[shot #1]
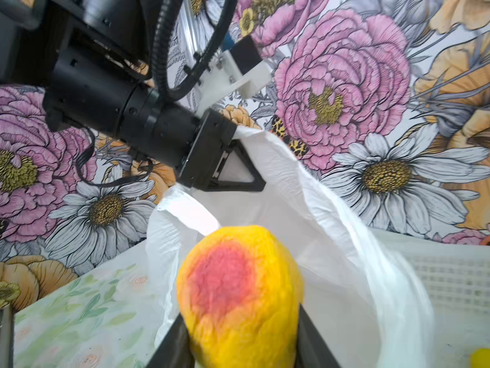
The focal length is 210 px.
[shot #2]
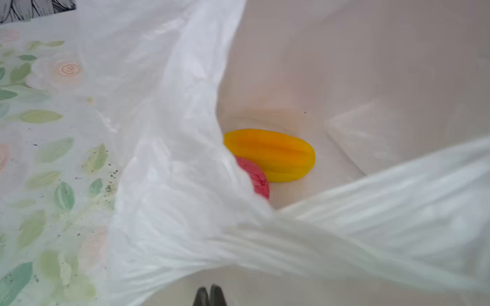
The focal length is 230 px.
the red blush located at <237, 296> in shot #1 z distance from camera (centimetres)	6.9
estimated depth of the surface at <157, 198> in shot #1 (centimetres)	76.5
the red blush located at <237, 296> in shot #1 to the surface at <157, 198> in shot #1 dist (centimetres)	76.7
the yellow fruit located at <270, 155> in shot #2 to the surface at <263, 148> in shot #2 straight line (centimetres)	1.1
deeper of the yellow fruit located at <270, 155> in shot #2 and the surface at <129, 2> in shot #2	yellow fruit located at <270, 155> in shot #2
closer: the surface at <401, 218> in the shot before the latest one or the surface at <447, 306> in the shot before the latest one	surface at <447, 306> in the shot before the latest one
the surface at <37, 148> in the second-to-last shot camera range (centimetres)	52.1
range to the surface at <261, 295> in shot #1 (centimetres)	6.9
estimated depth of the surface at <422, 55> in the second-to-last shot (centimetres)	41.5
